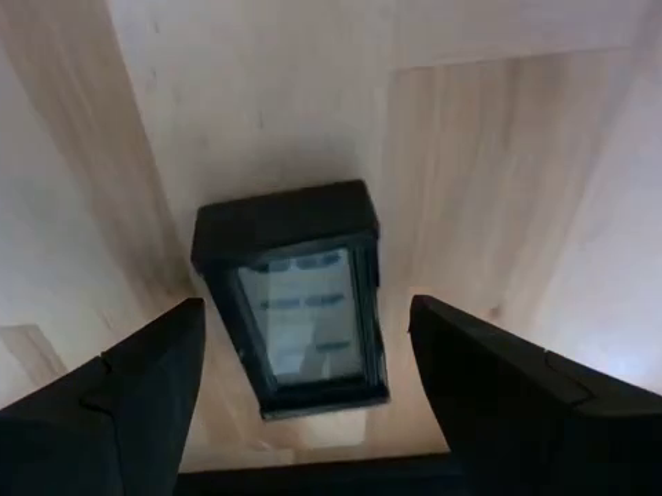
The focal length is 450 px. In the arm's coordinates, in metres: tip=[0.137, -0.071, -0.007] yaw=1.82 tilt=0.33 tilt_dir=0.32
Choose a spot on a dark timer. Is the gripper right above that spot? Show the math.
Dark timer: pixel (298, 295)
Going straight down, the gripper lands at: (318, 319)
Gap right in the image ~ -0.005 m
Gap up in the image ~ 0.013 m
Image right, in the arm's axes = (cos(yaw), sin(yaw)) = (cos(1.82), sin(1.82)) = (-0.247, 0.969)
Image up, in the arm's axes = (-sin(yaw), cos(yaw)) = (-0.969, -0.247)
Move = gap right * image right + gap up * image up = -0.005 * (-0.247, 0.969) + 0.013 * (-0.969, -0.247) = (-0.011, -0.008) m
New position = tip + move = (0.137, -0.071) + (-0.011, -0.008) = (0.126, -0.079) m
Length of the move = sqrt((-0.011)**2 + (-0.008)**2) = 0.014 m
Lined up (within 0.02 m)? 0.014 < 0.02, so yes
